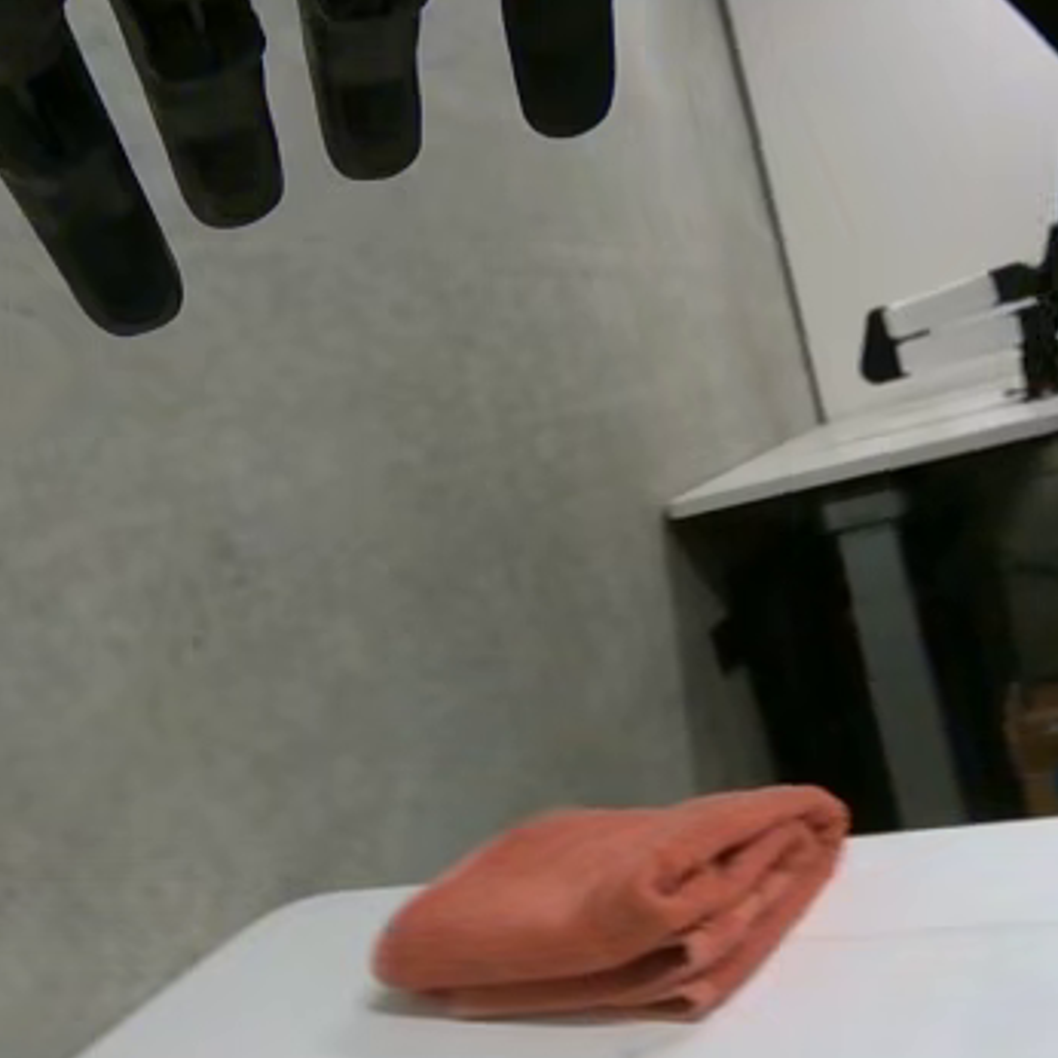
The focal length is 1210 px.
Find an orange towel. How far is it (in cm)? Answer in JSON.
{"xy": [613, 906], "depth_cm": 57.2}
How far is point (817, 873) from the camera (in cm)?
67.1
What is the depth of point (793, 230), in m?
2.598
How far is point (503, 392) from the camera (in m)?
1.405
